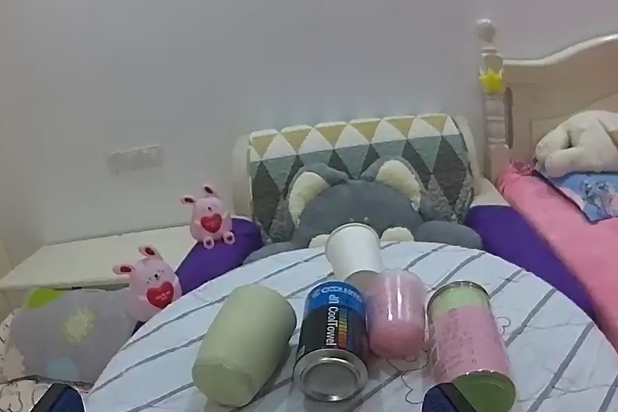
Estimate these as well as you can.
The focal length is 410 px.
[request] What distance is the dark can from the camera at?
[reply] 31.7 cm
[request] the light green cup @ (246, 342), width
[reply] 7.0 cm
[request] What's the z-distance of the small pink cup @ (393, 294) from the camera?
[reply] 37.2 cm
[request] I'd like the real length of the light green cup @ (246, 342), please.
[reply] 11.8 cm
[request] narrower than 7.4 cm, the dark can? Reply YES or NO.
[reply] YES
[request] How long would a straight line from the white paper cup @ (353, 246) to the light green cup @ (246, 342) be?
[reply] 19.4 cm
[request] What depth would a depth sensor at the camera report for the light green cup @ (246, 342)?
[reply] 35.2 cm
